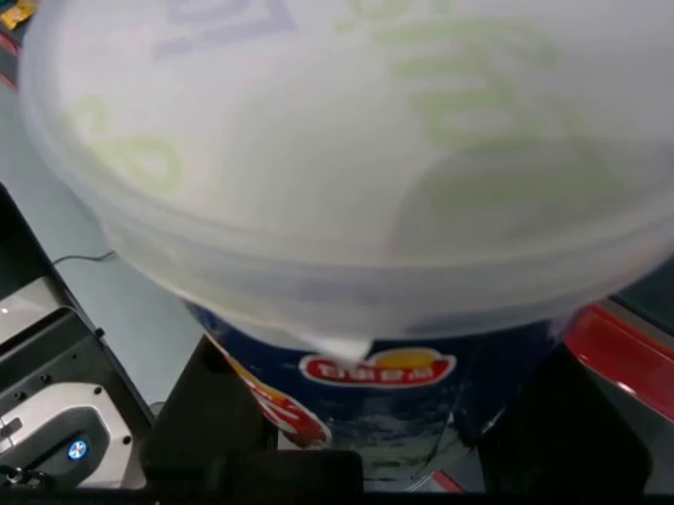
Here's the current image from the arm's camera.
Could you estimate how far the surface at (x=56, y=327) is from the camera (inches)? Just the number. 18.7
Which is more close to camera, the surface at (x=603, y=335) or the surface at (x=61, y=406)? surface at (x=603, y=335)
In three-dimensional space, how far apart are the surface at (x=27, y=386) and the surface at (x=603, y=335) (inches)? Just the number. 19.7
Find the distance between the surface at (x=27, y=386) and the camera. (in inches) Just the number. 17.8
How far off is the surface at (x=56, y=380) from whoever took this picture (inches)? Just the number. 17.9
